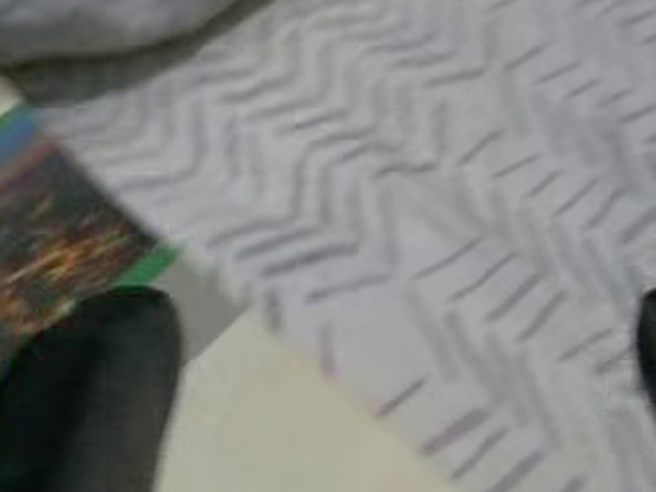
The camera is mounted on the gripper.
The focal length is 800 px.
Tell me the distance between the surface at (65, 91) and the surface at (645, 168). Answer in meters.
0.254 meters or so.

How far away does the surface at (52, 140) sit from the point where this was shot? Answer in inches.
Depth: 12.4 inches.

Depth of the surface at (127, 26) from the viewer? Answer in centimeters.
The surface at (127, 26) sits about 33.0 centimeters away.

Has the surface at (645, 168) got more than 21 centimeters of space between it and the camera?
Yes

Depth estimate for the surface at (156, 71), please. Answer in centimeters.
Depth: 35.0 centimeters.

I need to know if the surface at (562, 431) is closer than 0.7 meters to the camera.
Yes

